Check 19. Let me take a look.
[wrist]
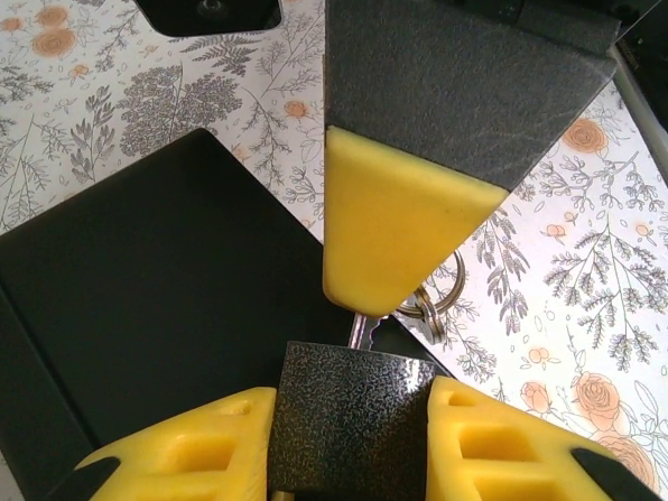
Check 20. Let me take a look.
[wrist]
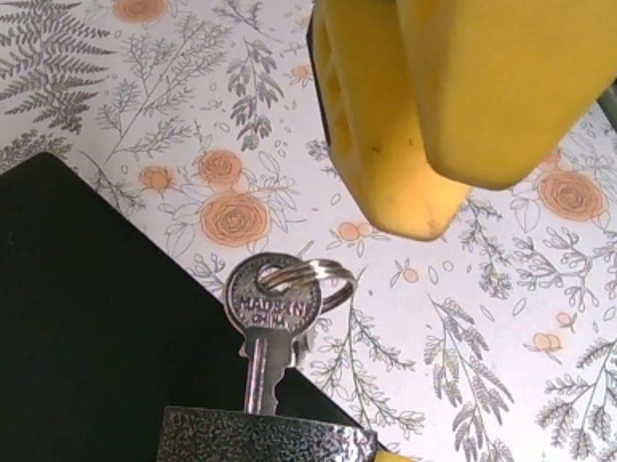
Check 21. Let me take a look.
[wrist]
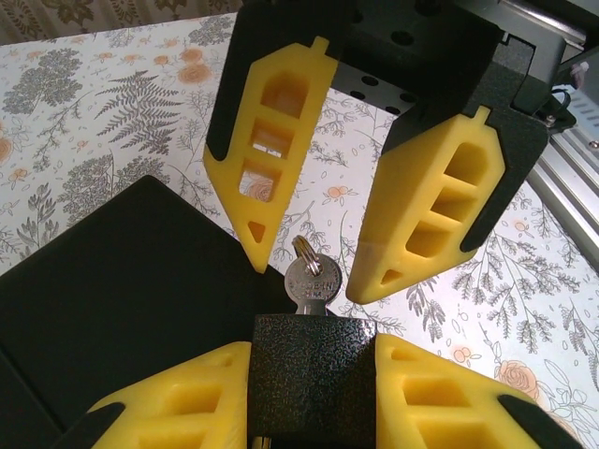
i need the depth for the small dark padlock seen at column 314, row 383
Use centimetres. 8.2
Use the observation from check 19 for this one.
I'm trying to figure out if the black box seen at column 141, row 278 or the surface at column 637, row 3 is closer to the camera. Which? surface at column 637, row 3
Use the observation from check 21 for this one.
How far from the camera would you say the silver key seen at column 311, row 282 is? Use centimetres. 10.2
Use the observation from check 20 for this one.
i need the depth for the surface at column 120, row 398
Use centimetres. 10.9
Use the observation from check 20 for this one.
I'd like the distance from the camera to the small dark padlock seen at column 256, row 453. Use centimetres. 8.5
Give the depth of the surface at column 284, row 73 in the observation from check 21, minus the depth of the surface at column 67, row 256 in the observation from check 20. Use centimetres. -3.5
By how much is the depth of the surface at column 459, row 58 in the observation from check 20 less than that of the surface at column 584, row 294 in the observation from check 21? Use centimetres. 20.8
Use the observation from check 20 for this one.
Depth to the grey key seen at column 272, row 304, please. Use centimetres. 10.0
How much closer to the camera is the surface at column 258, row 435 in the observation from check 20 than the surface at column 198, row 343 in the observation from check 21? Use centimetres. 2.0
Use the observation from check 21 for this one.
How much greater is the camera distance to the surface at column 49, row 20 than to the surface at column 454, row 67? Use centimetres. 43.0
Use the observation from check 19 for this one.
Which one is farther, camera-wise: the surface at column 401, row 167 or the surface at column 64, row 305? surface at column 64, row 305
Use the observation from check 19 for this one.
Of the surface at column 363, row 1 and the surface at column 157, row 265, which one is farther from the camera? surface at column 157, row 265
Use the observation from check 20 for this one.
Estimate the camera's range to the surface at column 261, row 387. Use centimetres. 9.5
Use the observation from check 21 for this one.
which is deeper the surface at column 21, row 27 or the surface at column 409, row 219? surface at column 21, row 27
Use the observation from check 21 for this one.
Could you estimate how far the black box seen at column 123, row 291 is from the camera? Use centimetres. 11.2
